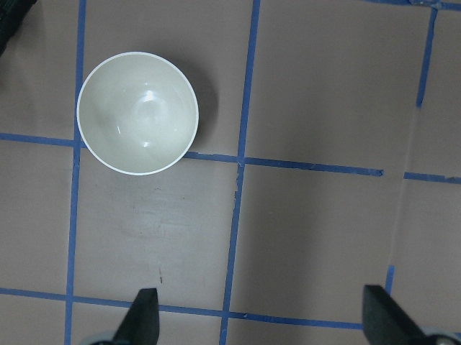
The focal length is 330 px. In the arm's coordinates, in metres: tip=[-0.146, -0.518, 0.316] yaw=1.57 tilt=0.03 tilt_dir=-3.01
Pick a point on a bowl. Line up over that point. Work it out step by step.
Bowl: pixel (138, 108)
Where the gripper would land: (243, 194)
Offset right in the image ≈ -0.146 m
Offset up in the image ≈ 0.126 m
Image right, in the arm's axes = (cos(yaw), sin(yaw)) = (cos(1.57), sin(1.57)) = (0.001, 1.000)
Image up, in the arm's axes = (-sin(yaw), cos(yaw)) = (-1.000, 0.001)
Move = offset right × image right + offset up × image up = -0.146 × (0.001, 1.000) + 0.126 × (-1.000, 0.001) = (-0.126, -0.146) m
Goal = tip + move = (-0.146, -0.518) + (-0.126, -0.146) = (-0.272, -0.664) m
Distance to move = √((-0.126)² + (-0.146)²) = 0.193 m
Lined up to begin with (within 0.02 m)? 0.193 ≥ 0.02, so no
